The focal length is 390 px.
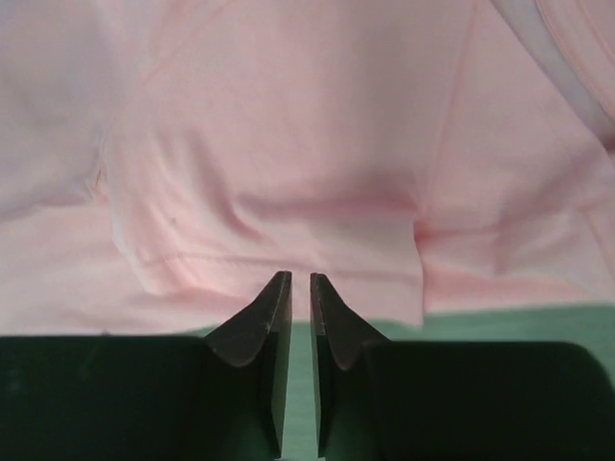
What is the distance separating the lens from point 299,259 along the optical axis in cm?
20.7

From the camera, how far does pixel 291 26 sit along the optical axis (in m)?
0.16

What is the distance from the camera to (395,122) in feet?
0.52

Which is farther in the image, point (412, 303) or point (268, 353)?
point (412, 303)

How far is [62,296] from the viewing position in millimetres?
313

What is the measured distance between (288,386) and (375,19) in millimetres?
217

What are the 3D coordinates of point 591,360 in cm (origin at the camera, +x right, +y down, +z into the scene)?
(2.5, 1.1, 3.4)

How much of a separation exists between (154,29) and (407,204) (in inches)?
5.53

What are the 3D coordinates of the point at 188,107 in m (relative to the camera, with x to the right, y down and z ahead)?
(-0.058, -0.060, 0.190)

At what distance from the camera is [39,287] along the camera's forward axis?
32.0 centimetres

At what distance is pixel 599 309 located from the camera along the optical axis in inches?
6.32

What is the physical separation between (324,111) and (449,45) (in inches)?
2.10

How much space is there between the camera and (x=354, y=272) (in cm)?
19.7

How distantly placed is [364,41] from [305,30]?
0.03 meters

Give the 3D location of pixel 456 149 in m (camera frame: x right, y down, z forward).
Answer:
(0.058, -0.032, 0.153)

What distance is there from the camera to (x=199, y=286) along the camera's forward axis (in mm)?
245

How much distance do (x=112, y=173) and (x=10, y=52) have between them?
8.5 centimetres

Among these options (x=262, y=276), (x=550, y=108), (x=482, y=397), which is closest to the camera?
(x=482, y=397)

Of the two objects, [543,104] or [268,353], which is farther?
[543,104]

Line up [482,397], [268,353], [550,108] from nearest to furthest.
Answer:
[482,397]
[268,353]
[550,108]

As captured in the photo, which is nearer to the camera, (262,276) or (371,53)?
(371,53)

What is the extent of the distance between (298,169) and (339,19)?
0.06 meters

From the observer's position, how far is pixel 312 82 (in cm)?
16.2
